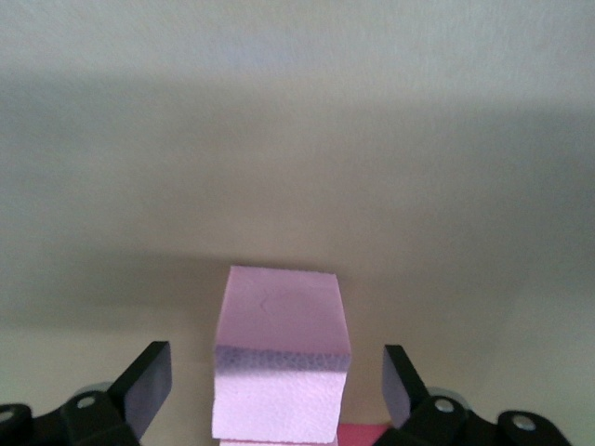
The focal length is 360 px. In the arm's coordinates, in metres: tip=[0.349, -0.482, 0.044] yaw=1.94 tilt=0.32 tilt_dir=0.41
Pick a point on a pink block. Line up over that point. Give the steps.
Pink block: at (280, 317)
Where the gripper would land: (277, 363)
Error right in the image: about 0.002 m
Error up in the image: about 0.015 m
Image right, in the arm's axes = (cos(yaw), sin(yaw)) = (cos(1.94), sin(1.94)) = (-0.361, 0.933)
Image up, in the arm's axes = (-sin(yaw), cos(yaw)) = (-0.933, -0.361)
Move = error right * image right + error up * image up = 0.002 * (-0.361, 0.933) + 0.015 * (-0.933, -0.361) = (-0.015, -0.004) m
Goal = tip + move = (0.349, -0.482) + (-0.015, -0.004) = (0.334, -0.486) m
Distance to move = sqrt((-0.015)^2 + (-0.004)^2) = 0.016 m
Lined up to begin with (within 0.02 m)? 0.016 < 0.02, so yes
